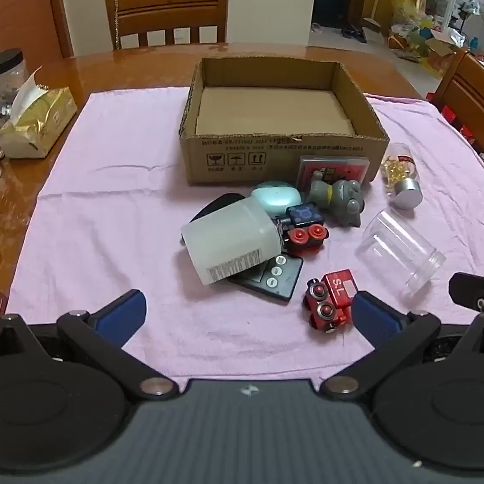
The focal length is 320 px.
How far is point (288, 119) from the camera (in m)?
0.467
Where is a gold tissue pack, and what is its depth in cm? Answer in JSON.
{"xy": [37, 127], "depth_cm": 38.9}
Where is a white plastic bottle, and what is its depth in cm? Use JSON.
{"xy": [229, 240], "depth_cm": 28.6}
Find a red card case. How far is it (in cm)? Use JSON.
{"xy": [333, 170], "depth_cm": 36.6}
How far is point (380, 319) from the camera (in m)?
0.110
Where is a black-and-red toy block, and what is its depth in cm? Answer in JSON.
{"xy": [302, 230], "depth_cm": 32.0}
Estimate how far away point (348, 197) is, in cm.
34.2
